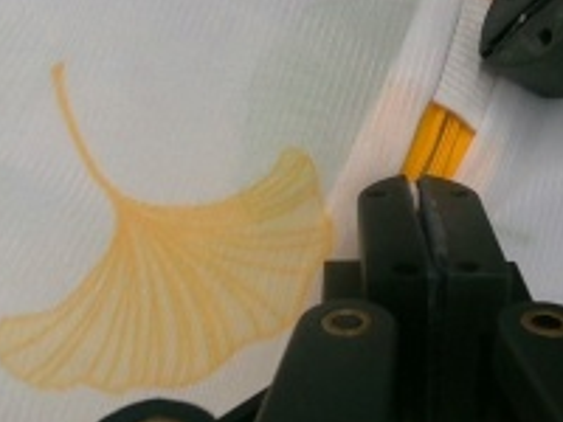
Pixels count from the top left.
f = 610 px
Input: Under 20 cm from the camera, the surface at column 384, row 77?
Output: yes
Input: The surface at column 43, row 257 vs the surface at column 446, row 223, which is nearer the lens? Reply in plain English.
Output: Between the surface at column 43, row 257 and the surface at column 446, row 223, the one more in the foreground is the surface at column 446, row 223.
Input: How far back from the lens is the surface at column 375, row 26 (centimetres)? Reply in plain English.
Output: Looking through the camera, the surface at column 375, row 26 is about 12.0 cm away.
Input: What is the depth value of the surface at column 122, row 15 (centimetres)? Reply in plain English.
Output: From the viewpoint of this photo, the surface at column 122, row 15 is 12.4 cm away.
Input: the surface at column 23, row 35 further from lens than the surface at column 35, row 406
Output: yes
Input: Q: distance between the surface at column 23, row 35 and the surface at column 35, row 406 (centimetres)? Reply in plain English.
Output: A straight line from the surface at column 23, row 35 to the surface at column 35, row 406 would be 6.7 cm long.
